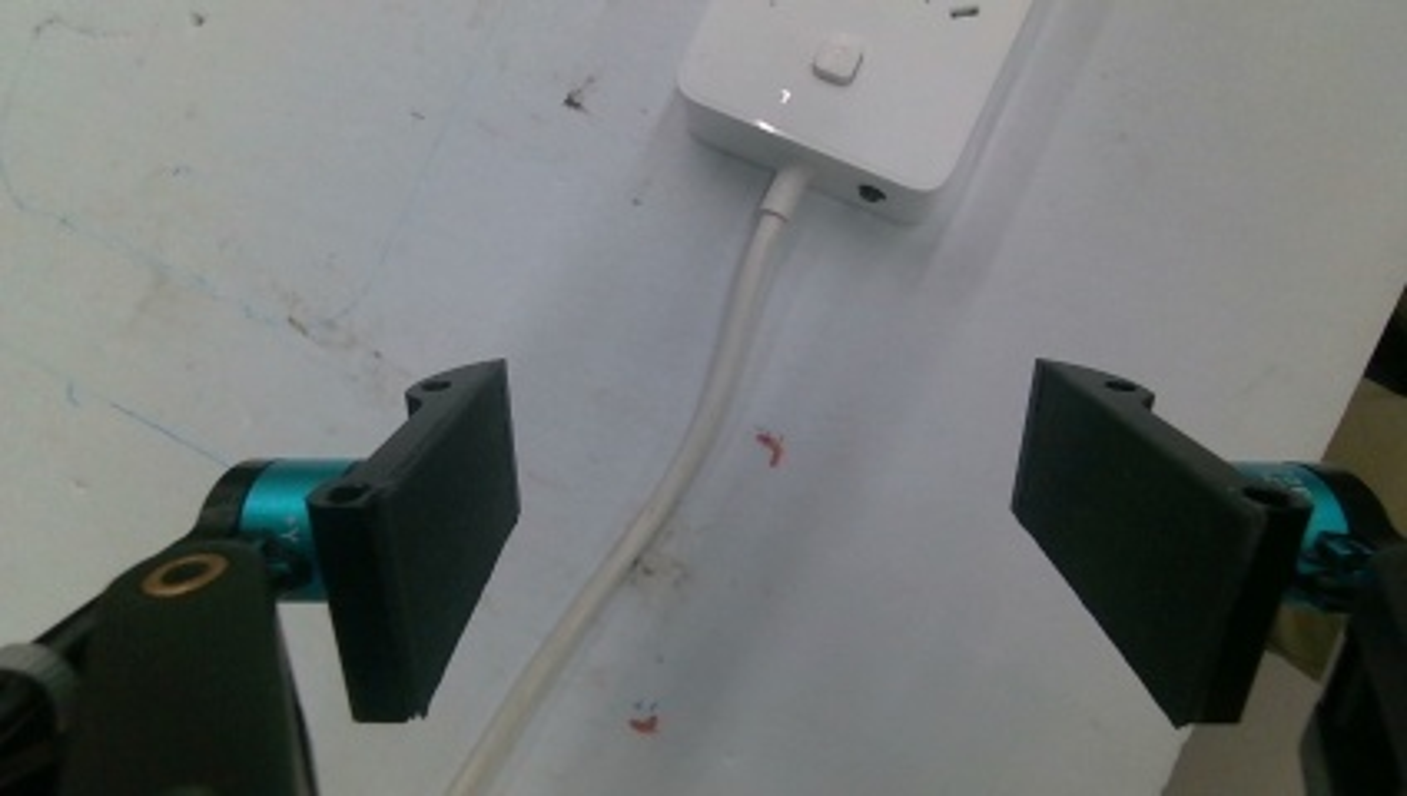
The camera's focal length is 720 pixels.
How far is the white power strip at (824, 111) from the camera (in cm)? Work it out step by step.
Real size ≈ 8.4 cm
Edge pixels: (691, 111), (983, 111)
Apparent size = 983 − 691 = 292 px
Depth = focal length × real size ÷ apparent size = 720 × 8.4 ÷ 292 = 20.7 cm
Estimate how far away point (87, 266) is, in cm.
26.6
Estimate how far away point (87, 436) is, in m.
0.260
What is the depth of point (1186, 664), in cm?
7.6
